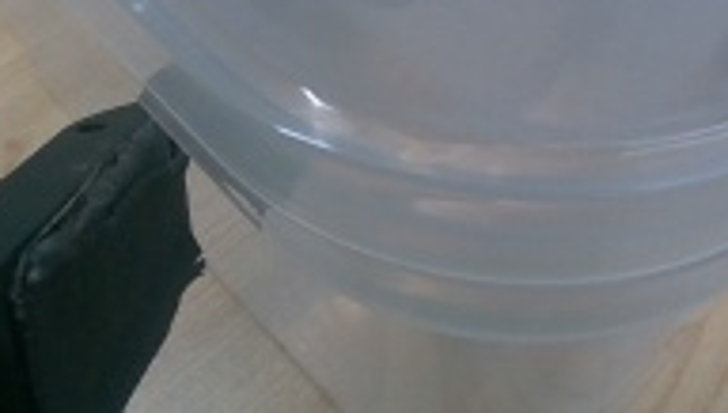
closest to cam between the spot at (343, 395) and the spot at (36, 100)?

spot at (343, 395)

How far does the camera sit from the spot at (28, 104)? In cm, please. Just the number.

20.8

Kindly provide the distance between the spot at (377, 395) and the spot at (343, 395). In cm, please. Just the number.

1.3

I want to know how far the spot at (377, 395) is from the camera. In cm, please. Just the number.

14.4

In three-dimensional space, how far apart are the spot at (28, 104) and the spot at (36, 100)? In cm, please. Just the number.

0.2

